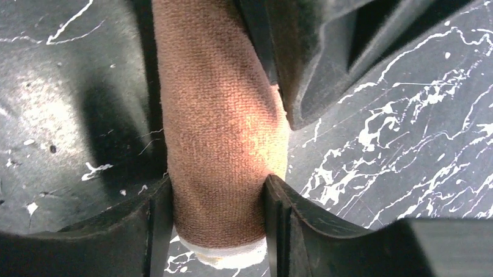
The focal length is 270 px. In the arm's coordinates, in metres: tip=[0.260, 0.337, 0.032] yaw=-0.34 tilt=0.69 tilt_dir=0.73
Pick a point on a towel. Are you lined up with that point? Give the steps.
Towel: at (225, 123)
Where the gripper would land if lowered vertically: (219, 179)
Offset right in the picture ≈ -0.007 m, ignoring height (the point only appears right of the landing spot because of the viewpoint)
Offset up in the picture ≈ 0.038 m
Picture right, in the arm's axes = (cos(yaw), sin(yaw)) = (cos(-0.34), sin(-0.34)) = (0.943, -0.333)
Picture up, in the arm's axes = (-sin(yaw), cos(yaw)) = (0.333, 0.943)
Move = offset right * picture right + offset up * picture up = -0.007 * (0.943, -0.333) + 0.038 * (0.333, 0.943) = (0.006, 0.038) m
Goal = tip + move = (0.260, 0.337) + (0.006, 0.038) = (0.266, 0.375) m
Length of the move = sqrt(0.006^2 + 0.038^2) = 0.038 m
Lined up (within 0.02 m)? 0.038 >= 0.02, so no
